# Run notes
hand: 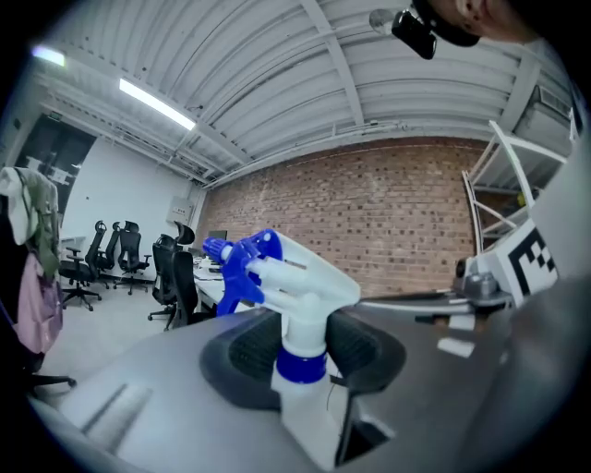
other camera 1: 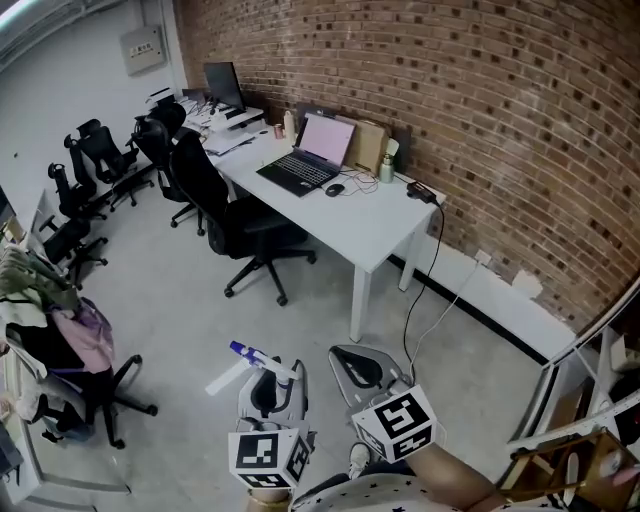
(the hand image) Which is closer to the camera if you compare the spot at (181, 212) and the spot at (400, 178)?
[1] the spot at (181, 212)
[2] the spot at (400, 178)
2
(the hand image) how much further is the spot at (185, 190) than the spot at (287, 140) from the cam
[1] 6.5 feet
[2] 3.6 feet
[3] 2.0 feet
3
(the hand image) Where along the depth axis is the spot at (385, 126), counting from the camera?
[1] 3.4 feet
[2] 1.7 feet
1
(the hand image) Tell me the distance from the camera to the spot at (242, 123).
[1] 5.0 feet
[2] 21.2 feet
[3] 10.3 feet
1
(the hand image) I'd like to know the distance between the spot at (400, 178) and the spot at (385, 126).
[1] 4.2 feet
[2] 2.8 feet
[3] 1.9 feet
3
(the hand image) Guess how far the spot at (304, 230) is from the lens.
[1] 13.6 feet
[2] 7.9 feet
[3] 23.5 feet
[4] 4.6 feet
4
